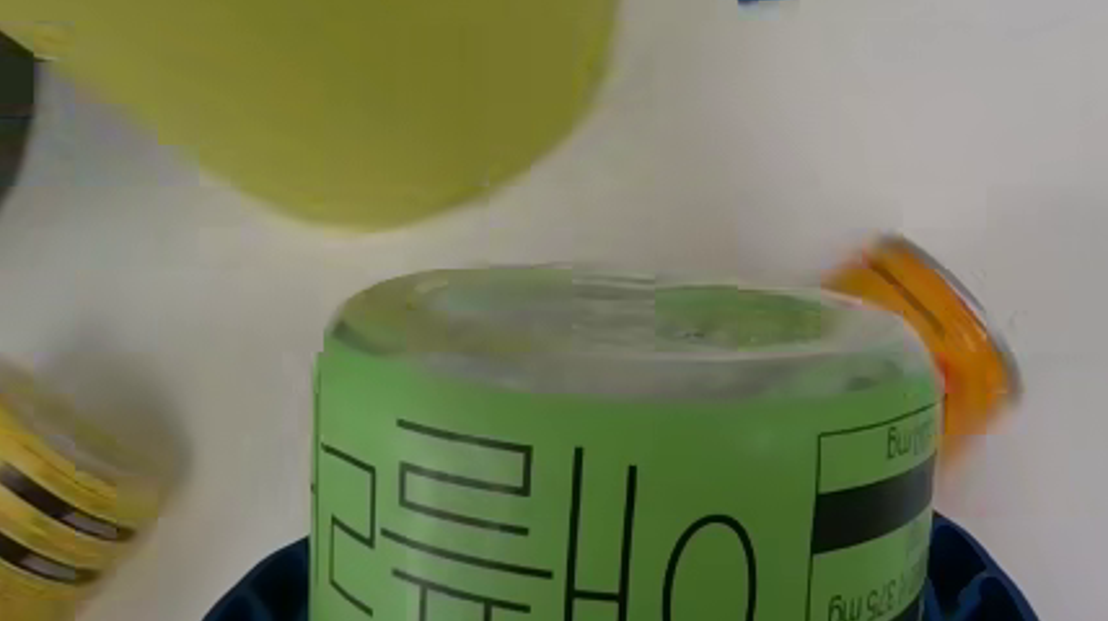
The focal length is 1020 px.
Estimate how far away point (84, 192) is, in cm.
34.4
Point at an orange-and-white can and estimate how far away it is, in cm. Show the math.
Position in the image: (977, 373)
Opposite edges: (870, 249), (991, 424)
Span in pixels = √((991 − 870)² + (424 − 249)²) = 213 px
True span ≈ 4.9 cm
Depth = focal length × true span ÷ span in pixels = 1020 × 4.9 ÷ 213 = 23.5 cm
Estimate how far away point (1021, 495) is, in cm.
26.0
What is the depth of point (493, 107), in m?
0.28
